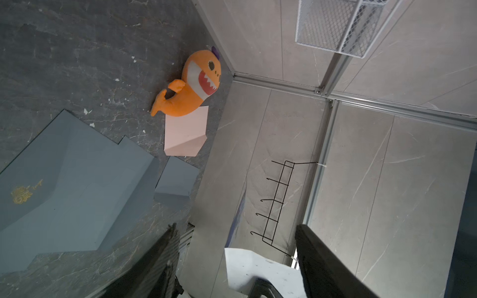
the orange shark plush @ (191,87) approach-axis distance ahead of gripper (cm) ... 39
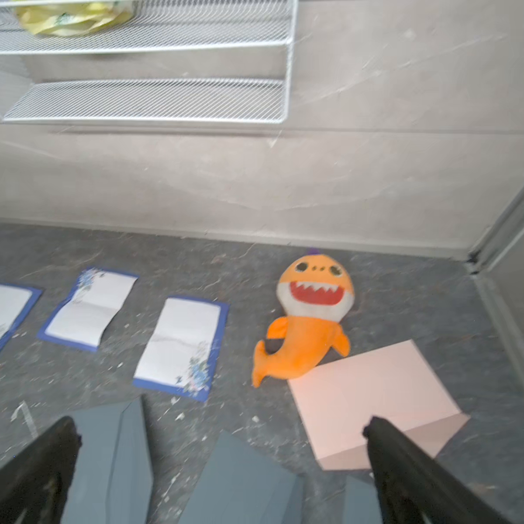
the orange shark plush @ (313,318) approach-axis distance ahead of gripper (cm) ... 30
